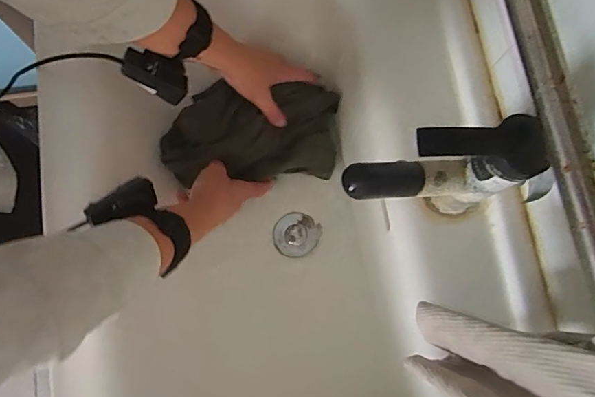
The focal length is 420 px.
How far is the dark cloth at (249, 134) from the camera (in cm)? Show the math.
Endpoints: (159, 143), (338, 132)
Physical size ≈ 23.7 cm
Size in pixels = √((338 - 159)² + (143 - 132)²) = 179 px
Depth = focal length · physical size / size in pixels = 420 · 23.7 / 179 = 55.6 cm
